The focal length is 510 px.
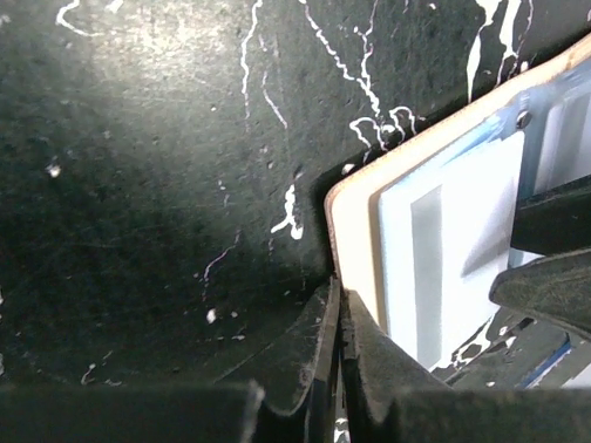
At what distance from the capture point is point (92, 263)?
10.3cm

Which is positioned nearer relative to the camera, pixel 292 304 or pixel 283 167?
pixel 283 167

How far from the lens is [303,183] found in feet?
0.408

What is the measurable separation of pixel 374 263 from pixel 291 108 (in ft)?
0.180

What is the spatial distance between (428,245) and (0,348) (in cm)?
10.9

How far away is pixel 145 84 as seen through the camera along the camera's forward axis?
0.093 meters

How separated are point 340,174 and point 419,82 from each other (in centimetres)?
3.2

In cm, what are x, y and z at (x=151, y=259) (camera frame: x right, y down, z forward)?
(-3.0, 0.8, 11.0)

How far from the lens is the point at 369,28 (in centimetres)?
11.4

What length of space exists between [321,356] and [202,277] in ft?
0.132

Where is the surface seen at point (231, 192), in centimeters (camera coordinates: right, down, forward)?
(-1.4, -0.6, 11.4)

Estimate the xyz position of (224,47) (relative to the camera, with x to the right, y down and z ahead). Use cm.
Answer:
(-1.3, -3.3, 9.7)

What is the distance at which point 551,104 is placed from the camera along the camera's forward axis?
15.2 cm

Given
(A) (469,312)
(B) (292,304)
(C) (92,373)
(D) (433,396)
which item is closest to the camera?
(D) (433,396)

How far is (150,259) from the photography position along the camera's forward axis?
0.360 feet

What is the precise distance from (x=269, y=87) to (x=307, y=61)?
0.011 metres

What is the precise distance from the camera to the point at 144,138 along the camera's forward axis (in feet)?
0.319

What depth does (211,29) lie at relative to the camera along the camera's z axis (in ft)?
0.310

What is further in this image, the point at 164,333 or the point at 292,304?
the point at 292,304

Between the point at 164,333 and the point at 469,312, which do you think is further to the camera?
the point at 469,312

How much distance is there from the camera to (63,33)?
0.082 meters

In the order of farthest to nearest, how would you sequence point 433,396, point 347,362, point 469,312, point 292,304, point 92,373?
point 469,312 → point 292,304 → point 92,373 → point 347,362 → point 433,396

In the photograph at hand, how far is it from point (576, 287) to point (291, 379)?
0.333 ft
